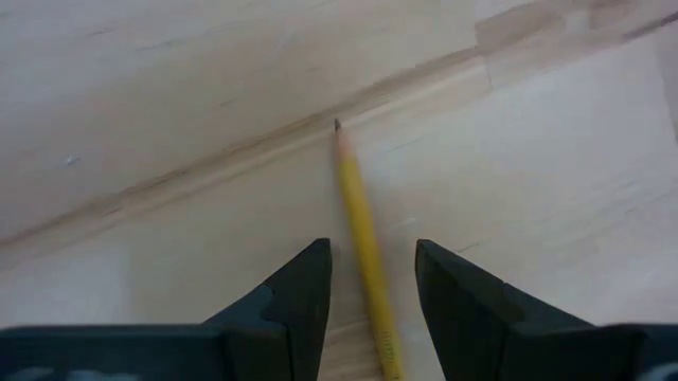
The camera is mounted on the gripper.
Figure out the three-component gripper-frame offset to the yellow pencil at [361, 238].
The displacement from the fingertips to the yellow pencil at [361, 238] in the end-effector frame is 0.2 inches to the left, 0.4 inches up and 0.4 inches back.
